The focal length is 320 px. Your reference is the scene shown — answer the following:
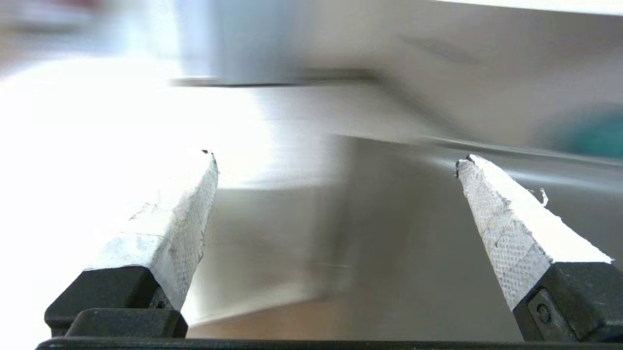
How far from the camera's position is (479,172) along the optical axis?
128 mm

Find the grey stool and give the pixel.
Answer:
[414,218]

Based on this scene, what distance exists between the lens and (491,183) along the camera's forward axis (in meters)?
0.118

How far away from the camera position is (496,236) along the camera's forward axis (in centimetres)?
11.3
